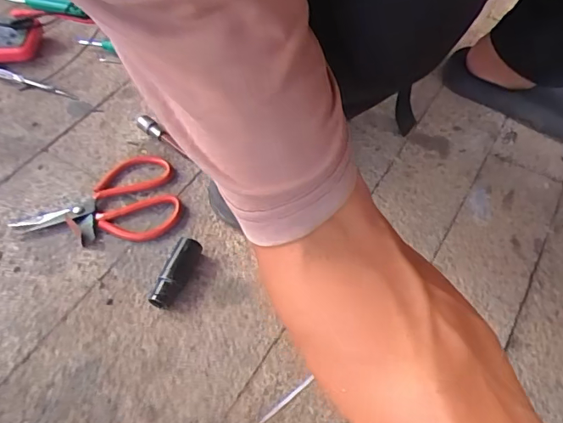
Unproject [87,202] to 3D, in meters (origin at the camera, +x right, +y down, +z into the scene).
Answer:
(-0.232, -0.011, 0.591)

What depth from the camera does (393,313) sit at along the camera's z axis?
0.228 metres

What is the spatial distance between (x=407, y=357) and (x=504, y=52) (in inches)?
20.57

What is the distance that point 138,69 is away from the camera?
24.7 cm

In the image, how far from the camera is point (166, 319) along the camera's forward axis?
0.503 m

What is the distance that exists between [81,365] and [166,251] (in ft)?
0.467

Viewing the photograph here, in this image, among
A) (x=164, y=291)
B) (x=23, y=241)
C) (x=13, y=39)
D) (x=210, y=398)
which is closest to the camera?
(x=210, y=398)

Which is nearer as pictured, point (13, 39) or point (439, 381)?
point (439, 381)

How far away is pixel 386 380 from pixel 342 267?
0.056 m

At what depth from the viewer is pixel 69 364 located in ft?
1.568

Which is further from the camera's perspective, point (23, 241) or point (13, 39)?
point (13, 39)

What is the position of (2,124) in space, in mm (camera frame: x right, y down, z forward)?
(-383, -119, 683)

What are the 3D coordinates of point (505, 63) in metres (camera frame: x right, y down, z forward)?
(0.288, -0.190, 0.611)

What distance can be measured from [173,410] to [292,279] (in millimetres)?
273

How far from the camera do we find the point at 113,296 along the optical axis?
51.9 centimetres

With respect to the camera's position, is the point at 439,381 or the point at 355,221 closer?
the point at 439,381

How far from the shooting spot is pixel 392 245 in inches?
9.86

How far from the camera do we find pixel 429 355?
21.9 cm

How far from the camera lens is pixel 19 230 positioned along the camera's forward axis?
1.870ft

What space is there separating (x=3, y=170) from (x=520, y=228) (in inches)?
25.28

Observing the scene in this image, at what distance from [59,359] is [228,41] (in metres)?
0.398

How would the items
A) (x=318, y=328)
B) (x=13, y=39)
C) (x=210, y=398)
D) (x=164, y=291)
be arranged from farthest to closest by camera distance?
1. (x=13, y=39)
2. (x=164, y=291)
3. (x=210, y=398)
4. (x=318, y=328)

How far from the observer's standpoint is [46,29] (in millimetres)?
783
